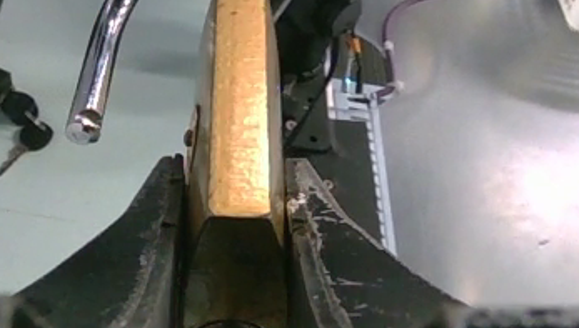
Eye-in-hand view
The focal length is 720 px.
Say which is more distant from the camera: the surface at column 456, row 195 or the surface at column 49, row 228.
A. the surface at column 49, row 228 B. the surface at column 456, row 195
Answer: B.
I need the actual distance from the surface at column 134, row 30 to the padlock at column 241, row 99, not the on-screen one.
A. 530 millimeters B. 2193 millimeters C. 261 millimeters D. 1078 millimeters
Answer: A.
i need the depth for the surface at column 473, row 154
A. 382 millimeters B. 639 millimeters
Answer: B.
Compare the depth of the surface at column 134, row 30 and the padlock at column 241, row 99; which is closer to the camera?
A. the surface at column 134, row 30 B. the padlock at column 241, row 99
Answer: B.
